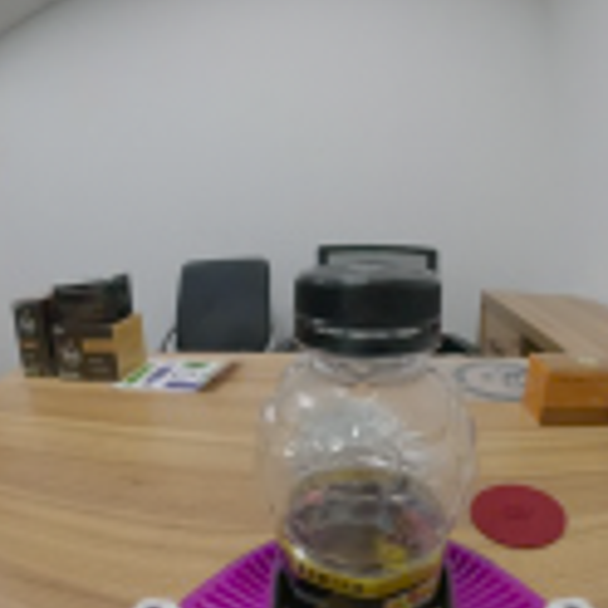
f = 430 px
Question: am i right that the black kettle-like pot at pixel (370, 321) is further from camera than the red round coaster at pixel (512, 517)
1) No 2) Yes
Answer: 1

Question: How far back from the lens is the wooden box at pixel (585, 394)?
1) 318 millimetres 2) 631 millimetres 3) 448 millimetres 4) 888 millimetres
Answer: 3

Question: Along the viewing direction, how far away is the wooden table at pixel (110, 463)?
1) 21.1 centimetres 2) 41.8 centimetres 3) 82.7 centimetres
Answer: 2

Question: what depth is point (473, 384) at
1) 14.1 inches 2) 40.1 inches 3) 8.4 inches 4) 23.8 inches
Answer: 4

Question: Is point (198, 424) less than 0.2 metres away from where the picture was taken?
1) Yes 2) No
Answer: 2

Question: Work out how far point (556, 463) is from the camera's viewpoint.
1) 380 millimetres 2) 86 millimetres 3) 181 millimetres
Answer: 1

